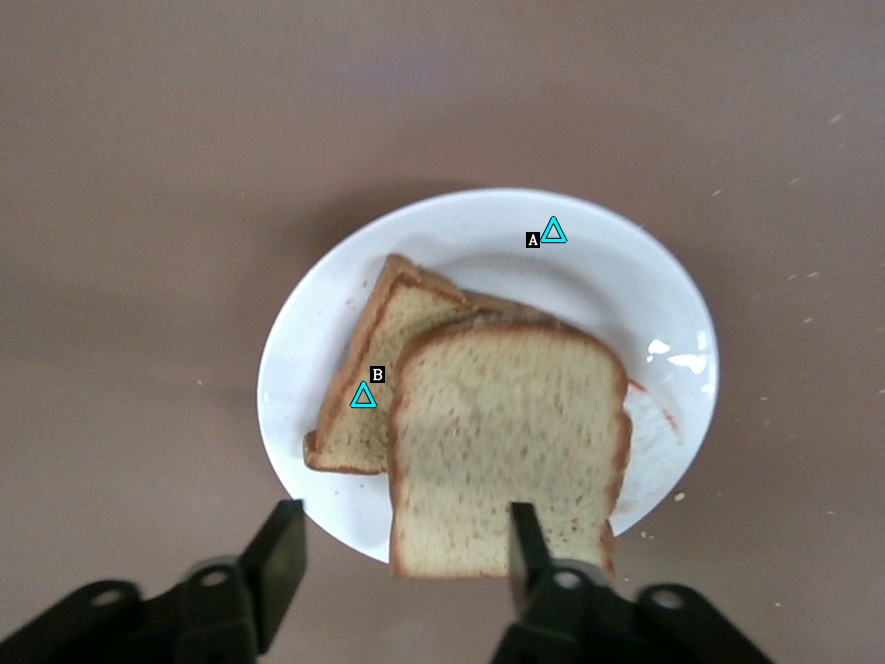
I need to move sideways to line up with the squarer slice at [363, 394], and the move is 27 millimetres left.
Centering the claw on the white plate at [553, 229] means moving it 58 millimetres right and 96 millimetres up.
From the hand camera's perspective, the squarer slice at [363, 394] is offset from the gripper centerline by 22 millimetres up.
